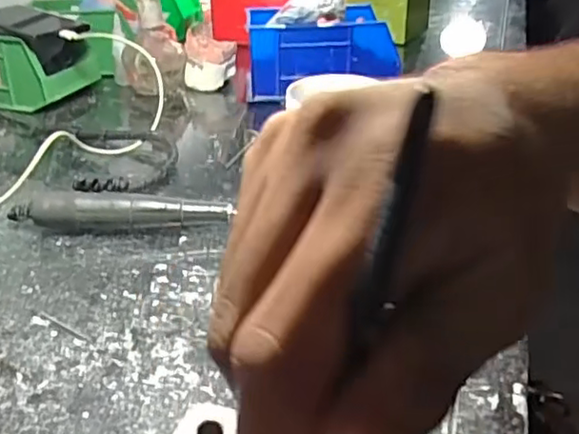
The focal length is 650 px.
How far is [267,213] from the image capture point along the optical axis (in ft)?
0.47

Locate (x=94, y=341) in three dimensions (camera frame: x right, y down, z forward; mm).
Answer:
(-111, 70, 369)

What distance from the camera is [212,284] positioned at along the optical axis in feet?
1.37

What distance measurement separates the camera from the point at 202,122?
77.6 cm

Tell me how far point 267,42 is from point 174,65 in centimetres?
12.8

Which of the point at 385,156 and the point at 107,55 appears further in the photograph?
the point at 107,55

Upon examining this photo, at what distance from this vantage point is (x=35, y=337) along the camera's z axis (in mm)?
371

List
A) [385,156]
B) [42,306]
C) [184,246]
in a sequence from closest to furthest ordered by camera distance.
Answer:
[385,156] → [42,306] → [184,246]

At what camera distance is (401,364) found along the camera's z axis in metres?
0.13

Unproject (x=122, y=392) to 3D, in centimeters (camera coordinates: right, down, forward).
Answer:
(-8.6, 8.9, 33.5)

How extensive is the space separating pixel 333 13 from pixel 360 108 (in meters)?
0.59

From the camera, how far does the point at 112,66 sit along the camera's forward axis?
0.81m

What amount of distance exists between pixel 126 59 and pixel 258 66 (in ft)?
0.53

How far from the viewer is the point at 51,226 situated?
0.47 m

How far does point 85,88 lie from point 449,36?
161.2 cm

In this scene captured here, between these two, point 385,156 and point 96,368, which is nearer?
point 385,156

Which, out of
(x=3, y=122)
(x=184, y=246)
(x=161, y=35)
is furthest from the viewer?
(x=161, y=35)

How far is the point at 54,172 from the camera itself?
1.860 feet

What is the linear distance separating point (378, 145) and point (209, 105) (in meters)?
0.65

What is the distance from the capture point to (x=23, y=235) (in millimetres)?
472

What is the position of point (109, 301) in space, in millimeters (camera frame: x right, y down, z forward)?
(-112, 52, 401)

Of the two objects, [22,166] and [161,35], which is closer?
[22,166]
